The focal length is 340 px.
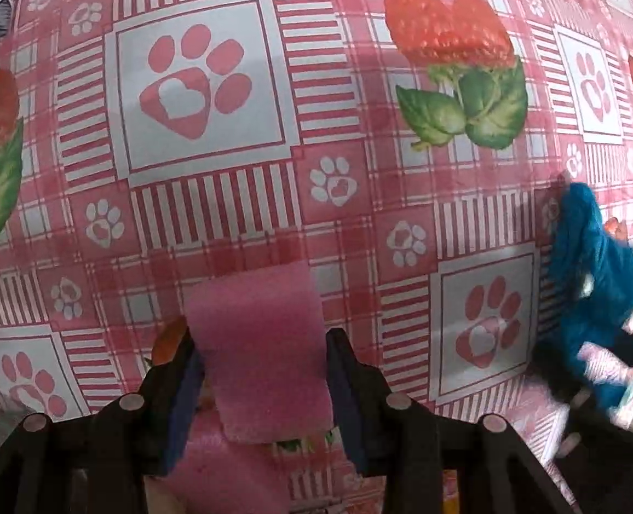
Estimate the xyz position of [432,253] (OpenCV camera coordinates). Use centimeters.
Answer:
(5.1, -0.1, 14.0)

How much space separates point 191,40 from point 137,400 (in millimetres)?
128

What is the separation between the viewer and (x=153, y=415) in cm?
6.7

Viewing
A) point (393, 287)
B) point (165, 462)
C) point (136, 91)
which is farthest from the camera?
point (393, 287)

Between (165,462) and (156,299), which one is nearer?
(165,462)

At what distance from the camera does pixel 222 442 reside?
11.6 centimetres

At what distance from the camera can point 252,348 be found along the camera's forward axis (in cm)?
10.5

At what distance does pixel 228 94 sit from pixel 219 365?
0.324 feet

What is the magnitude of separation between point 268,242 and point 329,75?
0.233 ft

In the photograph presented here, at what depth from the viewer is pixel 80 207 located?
0.111m

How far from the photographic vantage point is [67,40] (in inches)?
3.73

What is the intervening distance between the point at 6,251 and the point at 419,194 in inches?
7.40

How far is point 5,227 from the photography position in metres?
0.104

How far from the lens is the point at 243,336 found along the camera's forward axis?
0.337 ft

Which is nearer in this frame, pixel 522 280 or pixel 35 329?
pixel 35 329

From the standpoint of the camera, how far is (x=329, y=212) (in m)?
0.130

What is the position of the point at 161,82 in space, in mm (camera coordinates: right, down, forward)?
(-58, -69, 108)

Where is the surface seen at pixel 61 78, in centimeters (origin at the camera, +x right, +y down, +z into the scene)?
(-10.6, -7.8, 9.8)

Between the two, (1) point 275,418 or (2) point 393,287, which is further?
(2) point 393,287

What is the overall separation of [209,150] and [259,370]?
82mm

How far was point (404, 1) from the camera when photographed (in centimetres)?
11.8

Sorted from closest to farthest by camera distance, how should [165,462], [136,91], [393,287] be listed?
[165,462], [136,91], [393,287]

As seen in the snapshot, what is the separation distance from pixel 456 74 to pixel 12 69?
0.208m
